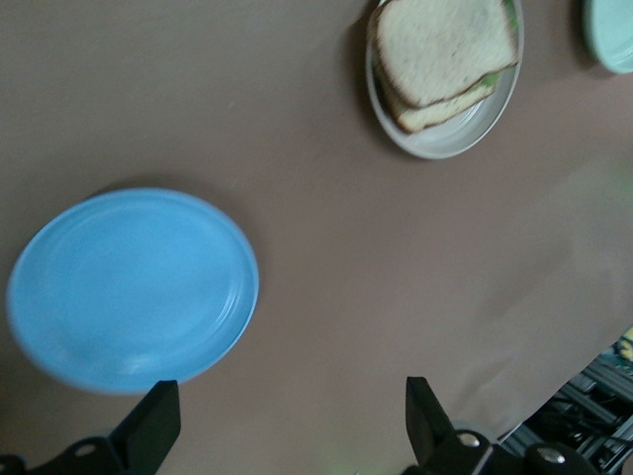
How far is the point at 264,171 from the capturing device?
372 mm

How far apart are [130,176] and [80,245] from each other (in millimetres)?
70

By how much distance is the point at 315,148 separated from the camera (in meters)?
0.386

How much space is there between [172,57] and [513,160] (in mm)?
433

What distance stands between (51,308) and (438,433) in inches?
13.08

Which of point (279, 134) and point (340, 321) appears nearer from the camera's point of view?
point (279, 134)

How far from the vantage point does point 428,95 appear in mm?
387

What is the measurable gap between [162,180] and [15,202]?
0.109 metres

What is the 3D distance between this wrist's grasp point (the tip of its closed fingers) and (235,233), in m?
0.217

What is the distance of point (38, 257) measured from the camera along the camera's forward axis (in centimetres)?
29.9

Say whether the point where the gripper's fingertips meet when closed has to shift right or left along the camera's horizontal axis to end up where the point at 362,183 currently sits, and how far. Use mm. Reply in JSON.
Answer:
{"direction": "right", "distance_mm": 58}

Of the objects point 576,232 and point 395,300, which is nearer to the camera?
point 395,300

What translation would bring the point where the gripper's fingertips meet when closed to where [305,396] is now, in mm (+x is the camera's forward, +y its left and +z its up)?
(331, 9, -138)

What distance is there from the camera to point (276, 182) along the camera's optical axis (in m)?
0.381

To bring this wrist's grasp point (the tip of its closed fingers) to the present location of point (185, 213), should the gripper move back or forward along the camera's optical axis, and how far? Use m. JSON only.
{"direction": "forward", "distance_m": 0.175}

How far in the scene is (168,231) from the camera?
1.122 ft

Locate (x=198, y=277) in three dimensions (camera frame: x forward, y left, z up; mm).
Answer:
(371, 118, -35)

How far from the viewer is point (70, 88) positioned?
286mm

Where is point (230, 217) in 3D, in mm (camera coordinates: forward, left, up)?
(373, 86, 24)

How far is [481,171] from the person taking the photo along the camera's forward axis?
49.4 cm

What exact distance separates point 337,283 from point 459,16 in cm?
30.7

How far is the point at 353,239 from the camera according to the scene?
17.49 inches

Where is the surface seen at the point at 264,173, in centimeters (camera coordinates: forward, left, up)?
(37.3, 5.4, 6.6)

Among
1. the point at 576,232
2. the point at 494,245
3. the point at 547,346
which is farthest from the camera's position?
the point at 547,346

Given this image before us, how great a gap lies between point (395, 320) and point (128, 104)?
39.7 cm

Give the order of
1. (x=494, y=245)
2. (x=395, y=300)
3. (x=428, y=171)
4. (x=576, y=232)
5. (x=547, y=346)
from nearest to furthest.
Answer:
(x=428, y=171) → (x=395, y=300) → (x=494, y=245) → (x=576, y=232) → (x=547, y=346)

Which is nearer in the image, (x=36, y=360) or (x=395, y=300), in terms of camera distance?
(x=36, y=360)
